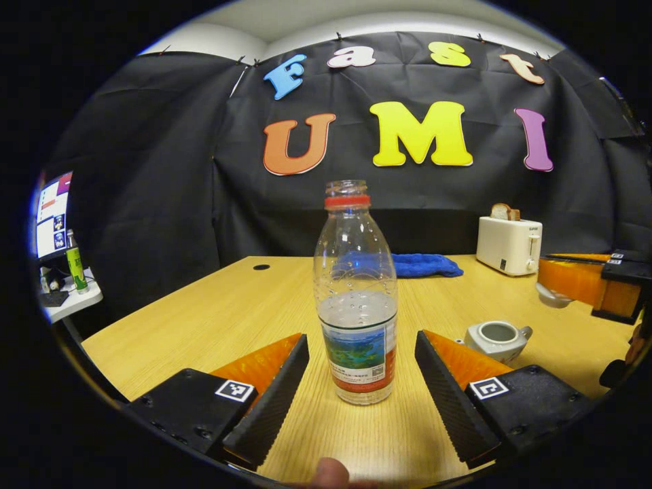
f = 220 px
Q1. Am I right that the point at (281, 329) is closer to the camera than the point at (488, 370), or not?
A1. no

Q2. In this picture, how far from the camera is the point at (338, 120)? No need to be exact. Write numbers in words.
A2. sixty-five centimetres

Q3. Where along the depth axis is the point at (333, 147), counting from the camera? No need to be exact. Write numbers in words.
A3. sixty-six centimetres

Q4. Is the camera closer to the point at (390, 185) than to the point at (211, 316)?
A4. no

